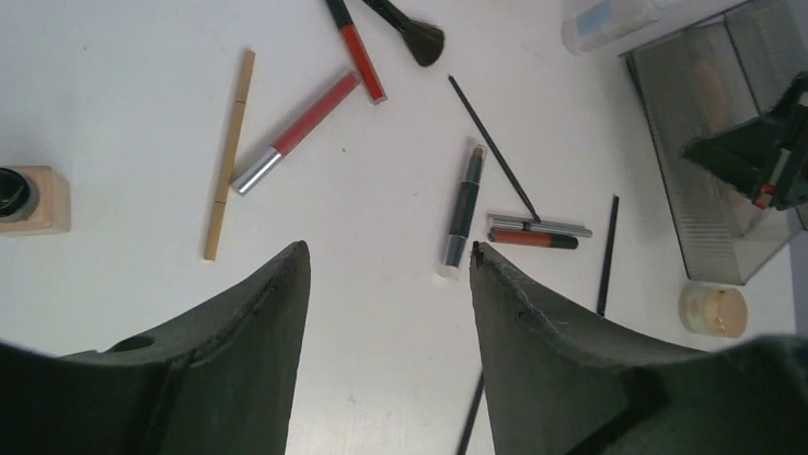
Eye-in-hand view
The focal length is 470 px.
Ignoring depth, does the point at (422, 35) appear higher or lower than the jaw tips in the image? higher
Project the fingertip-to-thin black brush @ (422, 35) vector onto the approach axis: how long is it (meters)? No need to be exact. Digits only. 0.28
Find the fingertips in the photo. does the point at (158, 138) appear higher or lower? higher
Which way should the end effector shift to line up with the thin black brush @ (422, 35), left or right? right
